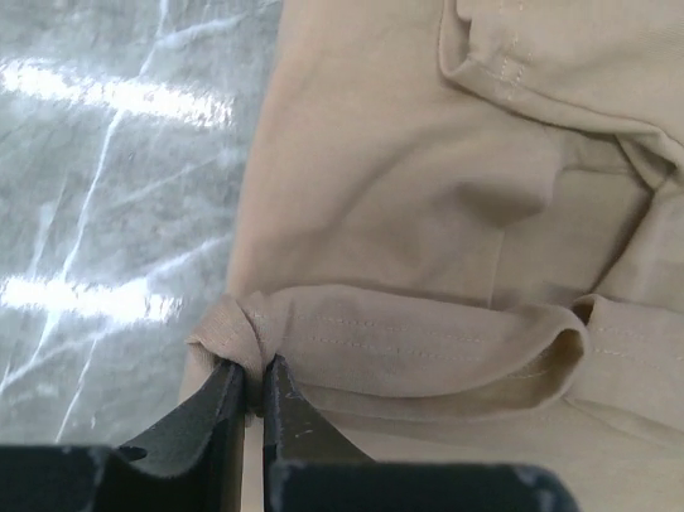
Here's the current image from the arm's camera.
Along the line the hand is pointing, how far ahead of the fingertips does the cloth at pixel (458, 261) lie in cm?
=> 5.3
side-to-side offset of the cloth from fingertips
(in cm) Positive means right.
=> 7.4
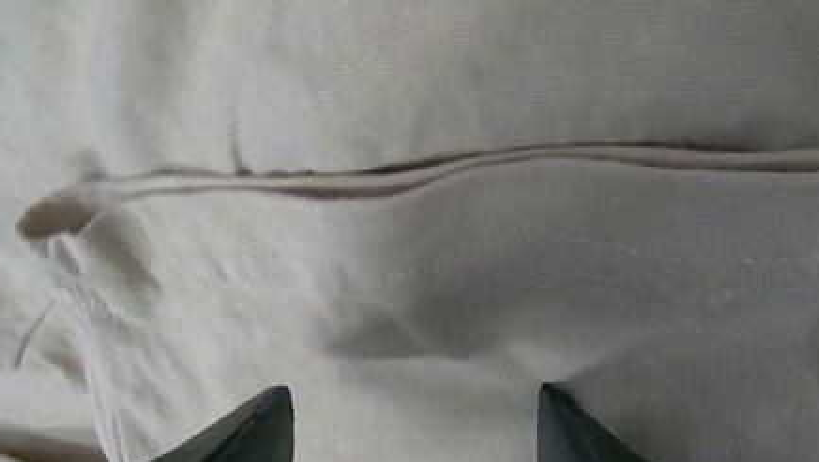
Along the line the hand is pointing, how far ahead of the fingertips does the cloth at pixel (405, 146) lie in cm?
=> 2.6
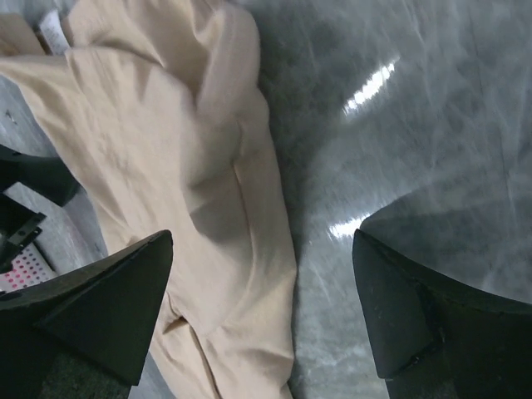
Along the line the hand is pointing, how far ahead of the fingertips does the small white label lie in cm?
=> 15.8
